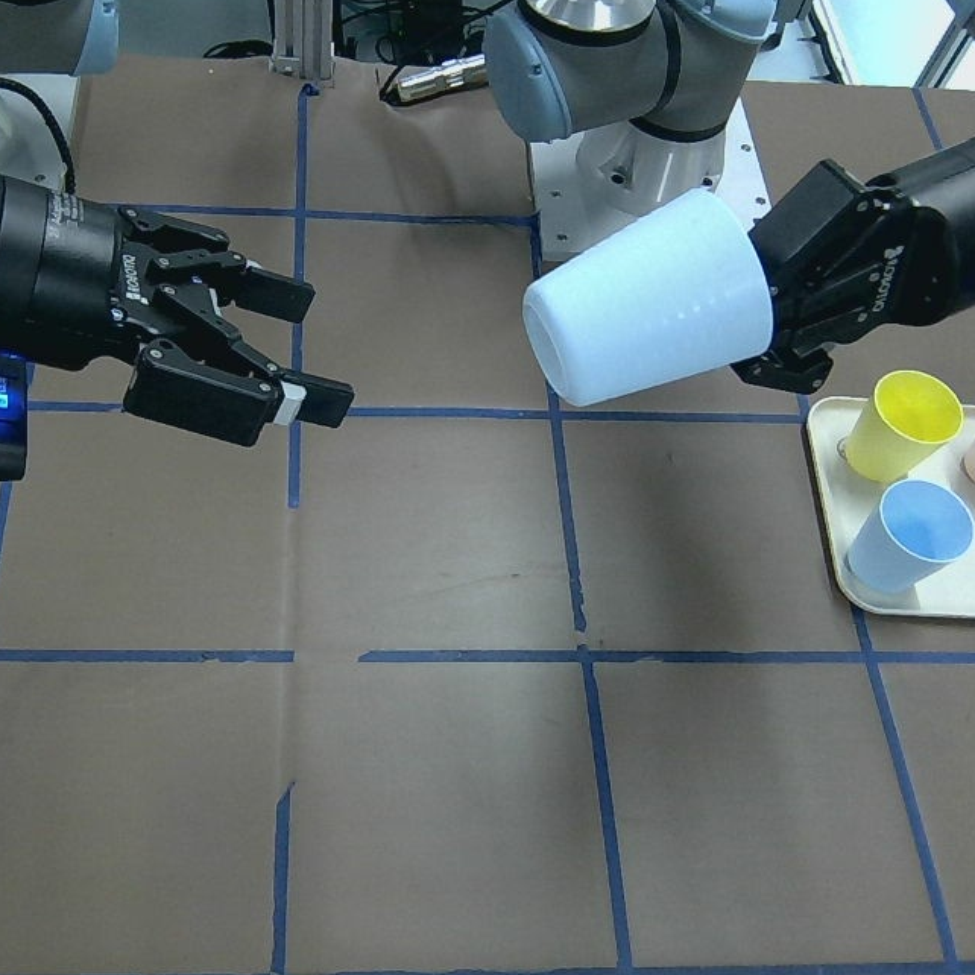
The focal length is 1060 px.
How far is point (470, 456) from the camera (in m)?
0.950
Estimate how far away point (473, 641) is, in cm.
86.4
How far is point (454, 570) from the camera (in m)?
0.899
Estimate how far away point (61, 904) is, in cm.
75.0
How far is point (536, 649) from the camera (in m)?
0.864
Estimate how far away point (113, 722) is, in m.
0.821
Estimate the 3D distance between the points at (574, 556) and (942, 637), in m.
0.314
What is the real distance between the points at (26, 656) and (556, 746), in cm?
42.4
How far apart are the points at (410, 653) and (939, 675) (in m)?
0.435
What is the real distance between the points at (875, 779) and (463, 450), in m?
0.426
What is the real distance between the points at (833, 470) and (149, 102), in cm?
80.2
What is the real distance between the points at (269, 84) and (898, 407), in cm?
72.8
